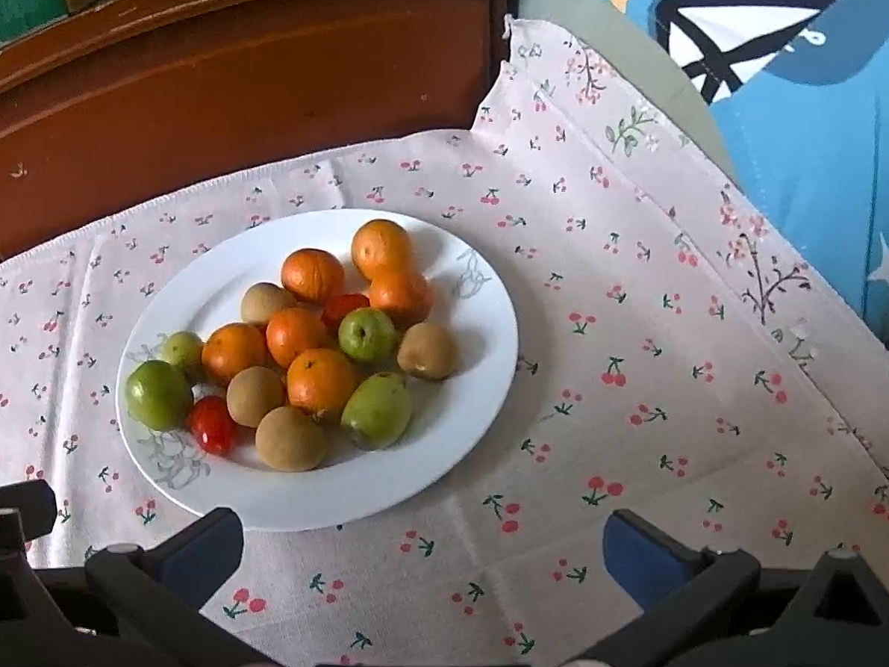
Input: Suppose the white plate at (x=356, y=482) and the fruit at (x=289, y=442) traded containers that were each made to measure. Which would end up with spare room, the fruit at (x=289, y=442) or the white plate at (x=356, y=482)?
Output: the fruit
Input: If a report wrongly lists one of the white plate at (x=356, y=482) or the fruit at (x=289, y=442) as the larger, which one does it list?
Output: the fruit
